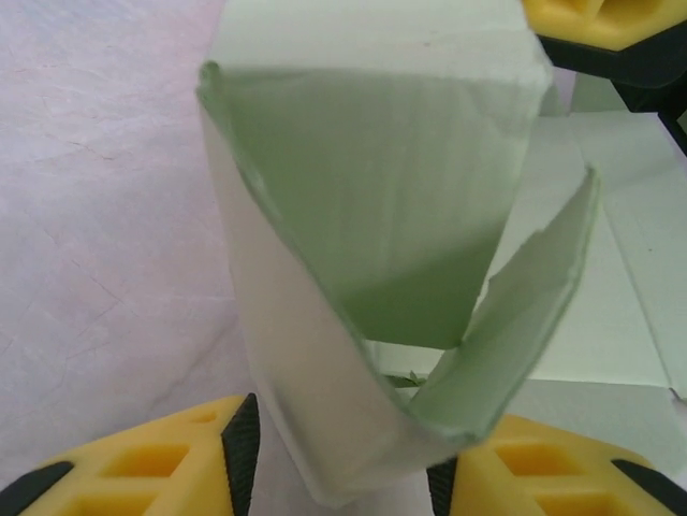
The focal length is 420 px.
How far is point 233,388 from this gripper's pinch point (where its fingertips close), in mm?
54

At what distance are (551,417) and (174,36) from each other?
259mm

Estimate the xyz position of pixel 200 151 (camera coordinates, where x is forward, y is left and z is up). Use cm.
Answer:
(18.9, 6.2, 4.9)

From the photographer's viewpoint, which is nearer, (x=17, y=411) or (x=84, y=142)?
(x=17, y=411)

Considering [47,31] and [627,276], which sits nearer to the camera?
[627,276]

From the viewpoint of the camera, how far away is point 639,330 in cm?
15.4

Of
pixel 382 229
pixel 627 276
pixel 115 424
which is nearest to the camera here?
pixel 382 229

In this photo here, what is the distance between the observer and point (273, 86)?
5.1cm

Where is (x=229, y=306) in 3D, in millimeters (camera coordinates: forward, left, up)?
(149, 38, -17)

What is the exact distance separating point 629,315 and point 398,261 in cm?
13.6

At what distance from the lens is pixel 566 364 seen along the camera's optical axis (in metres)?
0.145

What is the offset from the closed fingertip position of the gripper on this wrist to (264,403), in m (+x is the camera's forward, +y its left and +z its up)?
(0.039, 0.024, -0.010)

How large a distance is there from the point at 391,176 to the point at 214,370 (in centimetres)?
10.3

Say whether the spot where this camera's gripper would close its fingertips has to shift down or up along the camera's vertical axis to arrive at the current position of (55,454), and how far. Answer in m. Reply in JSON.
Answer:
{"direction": "down", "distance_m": 0.021}

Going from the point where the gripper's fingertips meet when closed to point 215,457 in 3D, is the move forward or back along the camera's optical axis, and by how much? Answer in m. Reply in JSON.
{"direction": "back", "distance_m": 0.029}

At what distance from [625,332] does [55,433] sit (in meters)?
0.193

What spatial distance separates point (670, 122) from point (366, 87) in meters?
0.118

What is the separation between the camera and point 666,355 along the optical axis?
149 millimetres

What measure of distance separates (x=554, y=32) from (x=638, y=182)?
145 millimetres

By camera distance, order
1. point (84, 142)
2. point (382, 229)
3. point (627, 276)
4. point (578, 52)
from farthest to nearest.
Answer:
point (84, 142) > point (627, 276) > point (578, 52) > point (382, 229)

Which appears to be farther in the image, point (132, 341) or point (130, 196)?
point (130, 196)

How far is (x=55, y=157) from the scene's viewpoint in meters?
0.182

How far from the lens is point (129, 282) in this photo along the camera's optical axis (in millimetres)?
152

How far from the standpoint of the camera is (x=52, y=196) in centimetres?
17.0

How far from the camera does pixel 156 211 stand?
170mm

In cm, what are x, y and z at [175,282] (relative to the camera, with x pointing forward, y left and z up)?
(15.3, 5.9, -0.8)

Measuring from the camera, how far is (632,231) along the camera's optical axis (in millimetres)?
180
